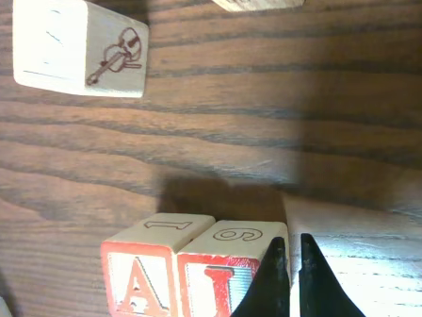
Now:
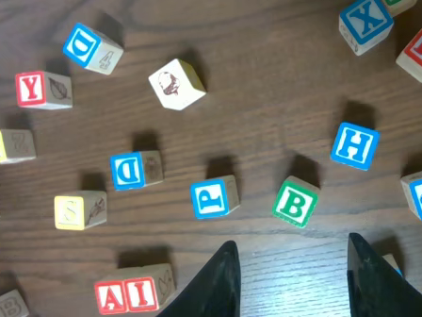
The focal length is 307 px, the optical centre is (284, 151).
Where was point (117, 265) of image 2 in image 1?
[158, 203]
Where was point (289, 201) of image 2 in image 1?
out of view
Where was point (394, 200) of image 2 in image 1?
out of view
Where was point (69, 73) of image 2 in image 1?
out of view
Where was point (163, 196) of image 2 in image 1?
[297, 48]
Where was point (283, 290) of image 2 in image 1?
out of view
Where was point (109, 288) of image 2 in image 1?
[138, 260]
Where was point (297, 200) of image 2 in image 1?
out of view
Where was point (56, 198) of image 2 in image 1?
out of view
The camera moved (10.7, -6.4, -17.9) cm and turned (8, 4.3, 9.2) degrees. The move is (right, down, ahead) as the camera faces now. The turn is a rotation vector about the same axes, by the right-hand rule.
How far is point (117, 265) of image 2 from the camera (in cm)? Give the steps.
Match in image 1: (158, 203)
Lens distortion: small
With the camera's turn undone = (158, 203) rotated by (-8, -4.3, -9.2) degrees = (139, 274)
Shift in x = 139 - 117 = 22 px
Pixels from centre = 139 - 284 = -145 px
Depth = (focal length × move right - pixels from centre × move ahead) / shift = (307 × 10.7 - (-145) × (-17.9)) / 22 = (3284.9 - 2595.5) / 22 = 689.4 / 22 = 31.3 cm
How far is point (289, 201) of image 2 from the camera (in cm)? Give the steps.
Match in image 1: out of view, so can't triangulate
Estimated depth ≈ 24.1 cm
